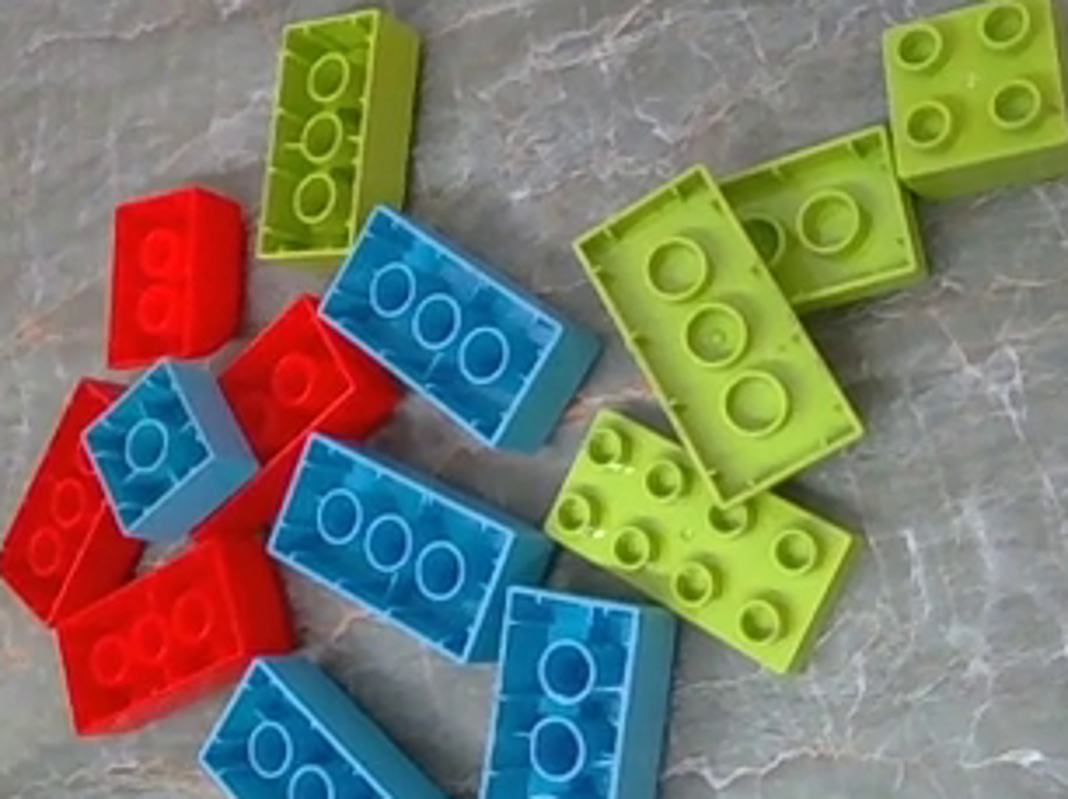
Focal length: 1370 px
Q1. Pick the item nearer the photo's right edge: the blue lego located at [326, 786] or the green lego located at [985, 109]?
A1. The green lego.

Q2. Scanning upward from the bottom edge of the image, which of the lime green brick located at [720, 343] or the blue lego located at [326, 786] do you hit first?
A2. The blue lego.

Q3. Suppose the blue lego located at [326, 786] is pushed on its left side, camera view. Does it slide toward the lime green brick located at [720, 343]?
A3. Yes.

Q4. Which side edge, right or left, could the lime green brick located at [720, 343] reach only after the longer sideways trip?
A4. Left.

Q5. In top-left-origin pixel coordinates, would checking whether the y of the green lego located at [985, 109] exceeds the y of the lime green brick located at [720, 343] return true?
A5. No.

